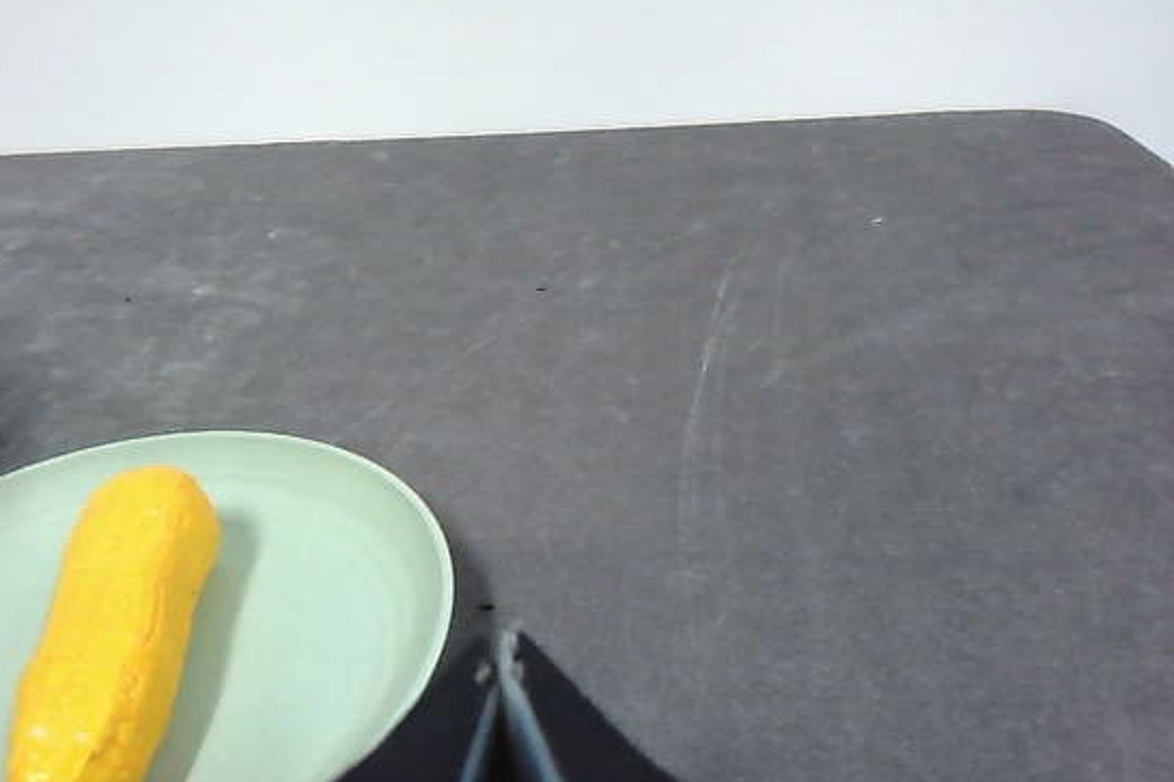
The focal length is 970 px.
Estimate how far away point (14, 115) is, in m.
0.783
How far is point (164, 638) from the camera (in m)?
0.270
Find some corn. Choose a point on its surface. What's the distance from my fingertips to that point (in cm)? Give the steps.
Where the fingertips would meet: pixel (501, 658), depth ≈ 13.4 cm
Corn: pixel (113, 645), depth ≈ 25.5 cm
Forward = object depth - fingertip depth = 25.5 - 13.4 = 12.1 cm
Right of the fingertips ≈ -10.2 cm
Down from the fingertips ≈ 2.0 cm
Distance = √(forward² + right² + down²) = √(12.1² + (-10.2)² + 2.0²) = 16.0 cm
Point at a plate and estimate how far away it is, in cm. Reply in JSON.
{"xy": [332, 580], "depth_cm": 32.0}
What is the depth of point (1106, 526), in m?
0.322
